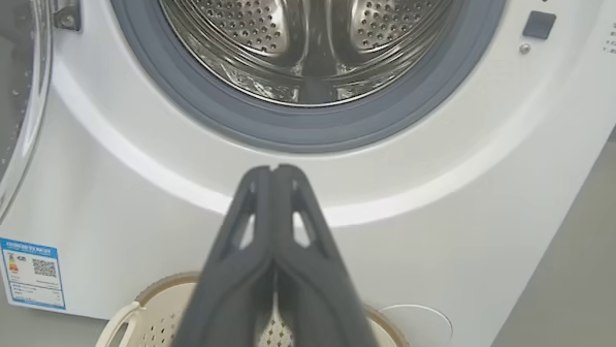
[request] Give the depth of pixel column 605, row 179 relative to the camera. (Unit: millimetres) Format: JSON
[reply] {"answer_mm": 1123}
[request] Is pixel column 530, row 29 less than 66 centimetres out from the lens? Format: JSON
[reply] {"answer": true}
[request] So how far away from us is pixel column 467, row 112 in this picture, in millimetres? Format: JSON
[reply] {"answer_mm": 454}
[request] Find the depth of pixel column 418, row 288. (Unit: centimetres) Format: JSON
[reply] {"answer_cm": 56.0}
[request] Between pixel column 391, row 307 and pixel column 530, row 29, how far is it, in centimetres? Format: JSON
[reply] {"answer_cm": 32.1}
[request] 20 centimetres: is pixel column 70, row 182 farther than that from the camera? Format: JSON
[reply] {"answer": true}
